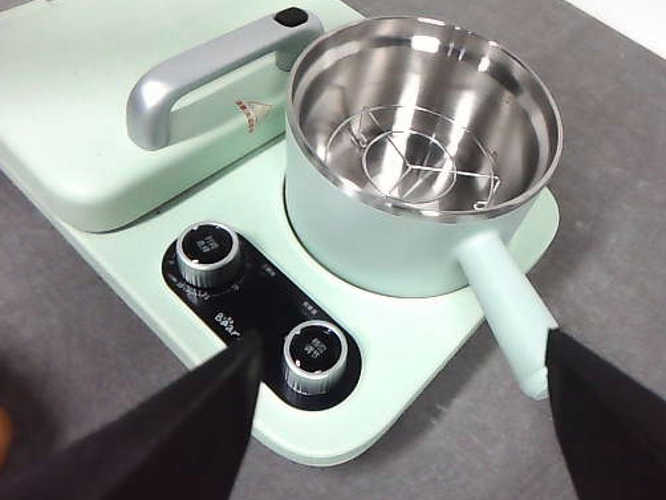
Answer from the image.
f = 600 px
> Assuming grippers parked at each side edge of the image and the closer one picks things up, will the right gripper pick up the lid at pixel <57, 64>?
No
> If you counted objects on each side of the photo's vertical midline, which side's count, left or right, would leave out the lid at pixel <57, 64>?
Right
